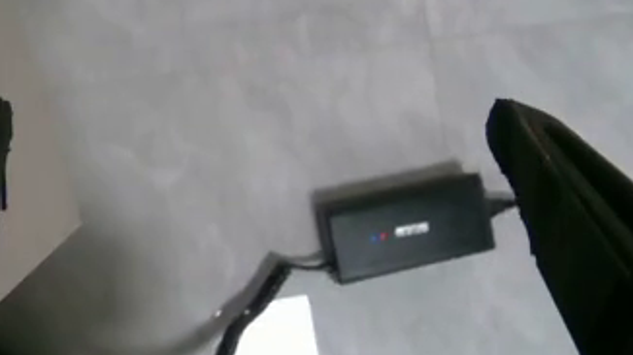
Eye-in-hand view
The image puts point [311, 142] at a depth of 32.1 inches.
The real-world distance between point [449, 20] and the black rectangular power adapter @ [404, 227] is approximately 11.1 inches.
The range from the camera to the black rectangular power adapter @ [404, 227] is 31.1 inches.
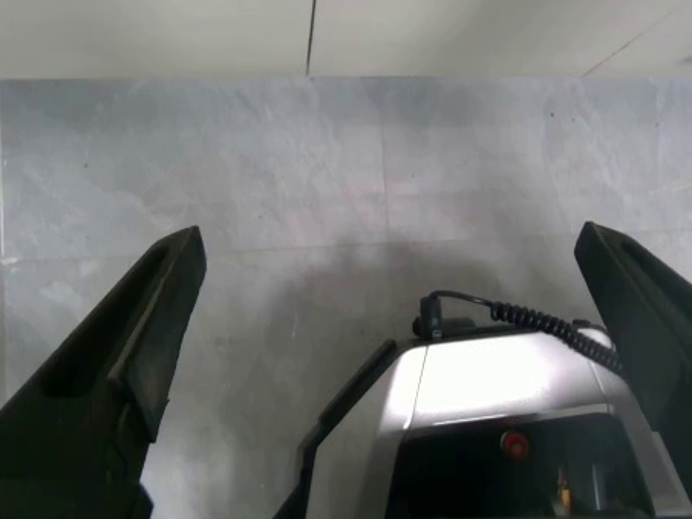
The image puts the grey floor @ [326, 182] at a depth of 30.3 inches.
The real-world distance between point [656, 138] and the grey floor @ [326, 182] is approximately 22.8 inches.
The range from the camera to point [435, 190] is 31.1 inches.
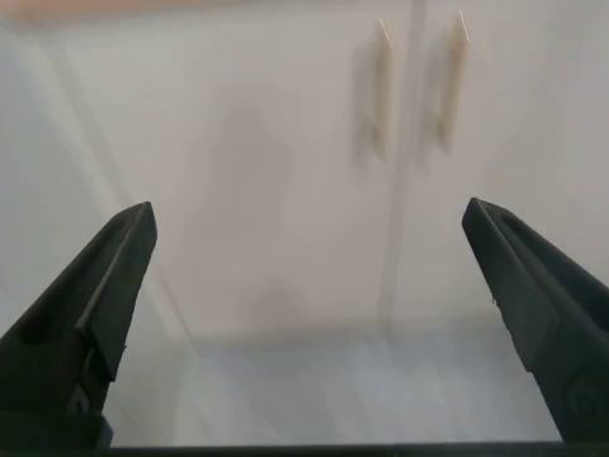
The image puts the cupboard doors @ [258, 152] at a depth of 21.3 inches.
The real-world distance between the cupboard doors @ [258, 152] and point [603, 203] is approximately 21.0 inches.
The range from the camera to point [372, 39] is 17.8 inches.
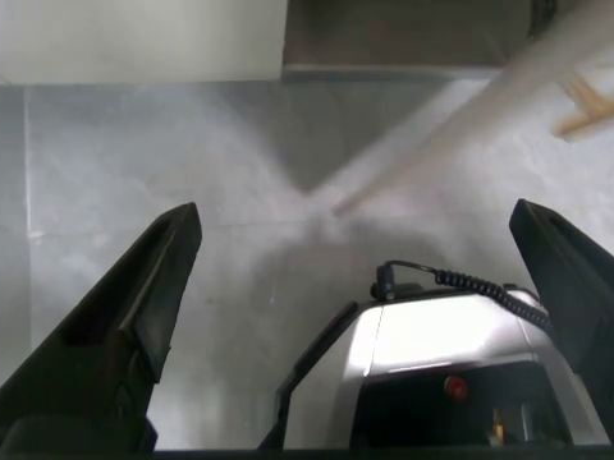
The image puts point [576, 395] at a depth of 21.8 inches.
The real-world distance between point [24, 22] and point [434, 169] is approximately 26.0 inches.
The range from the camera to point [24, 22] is 18.4 inches.
